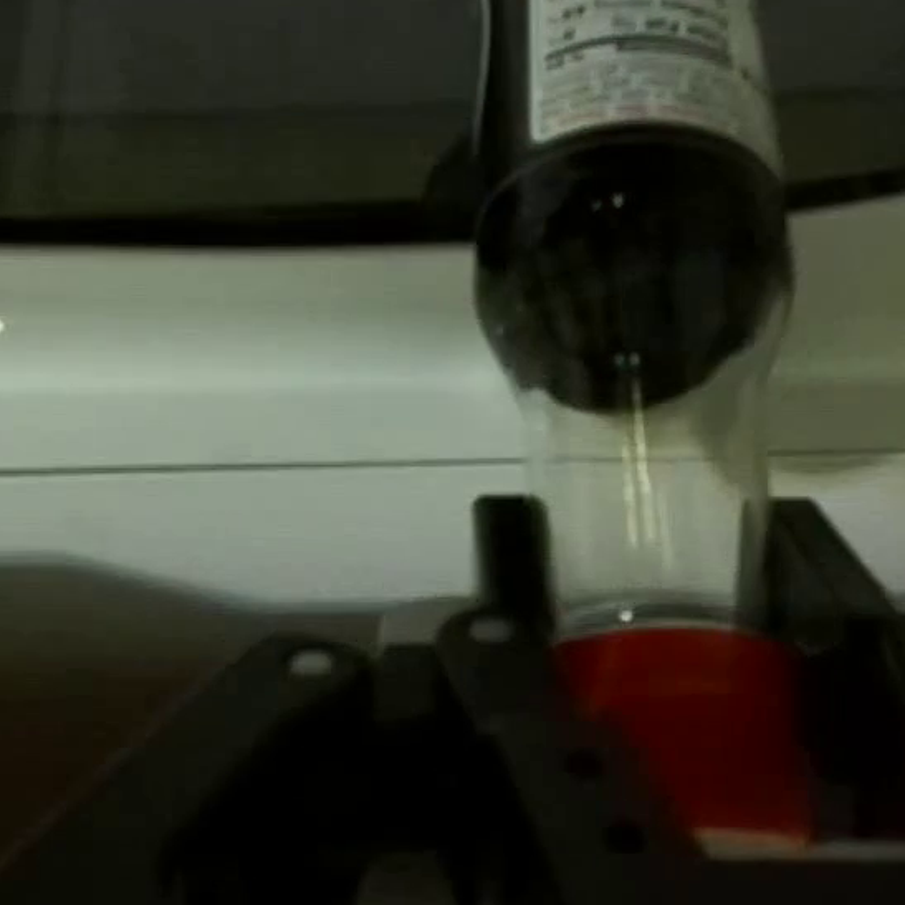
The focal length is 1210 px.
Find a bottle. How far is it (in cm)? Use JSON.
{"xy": [634, 258], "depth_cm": 16.1}
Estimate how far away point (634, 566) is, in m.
0.150
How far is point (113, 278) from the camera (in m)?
0.194
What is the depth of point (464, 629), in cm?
12.8
